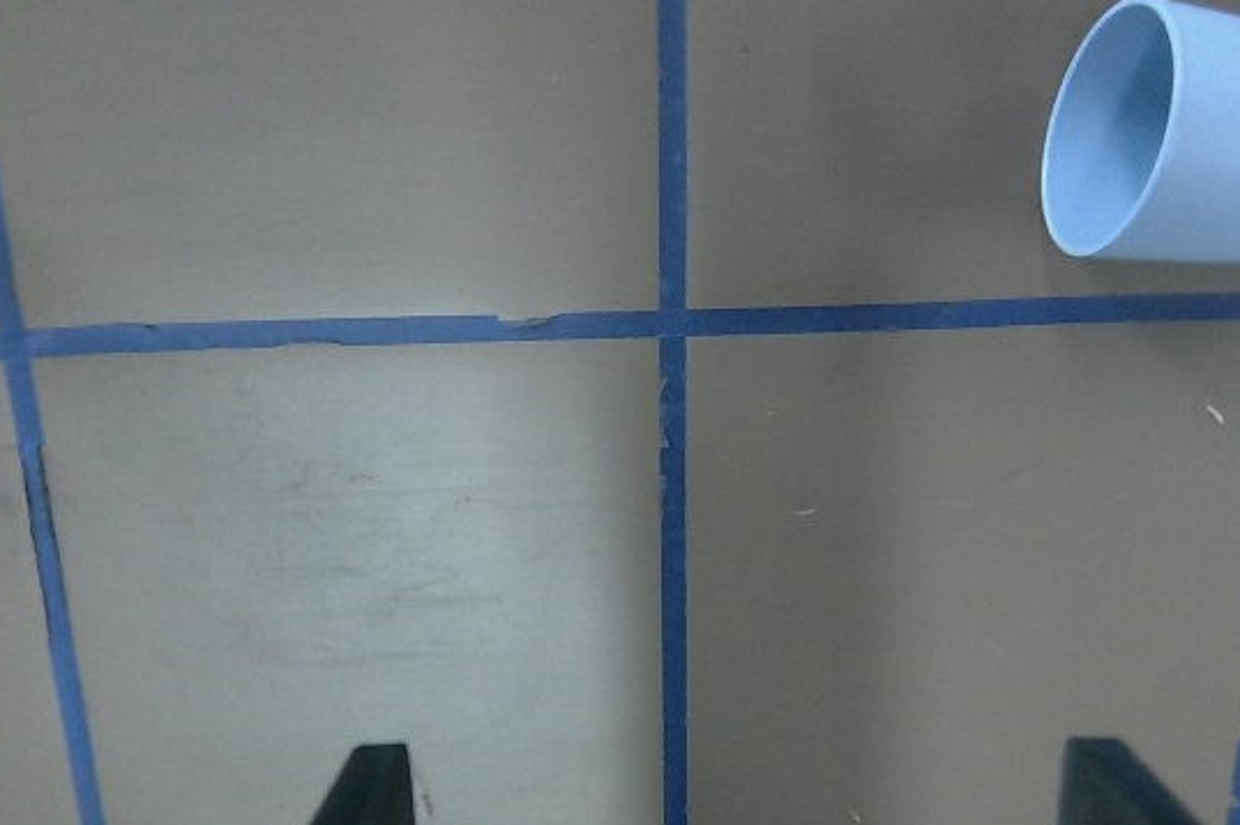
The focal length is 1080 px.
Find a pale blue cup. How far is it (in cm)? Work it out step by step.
Location: (1208, 130)
Endpoints: (1208, 10), (1208, 261)
Size in pixels = 261 − 10 = 251 px
Actual size ≈ 7.4 cm
Depth = focal length × actual size / size in pixels = 1080 × 7.4 / 251 = 31.8 cm
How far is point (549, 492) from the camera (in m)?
0.410
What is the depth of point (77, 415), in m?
0.396
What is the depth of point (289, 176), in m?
0.376
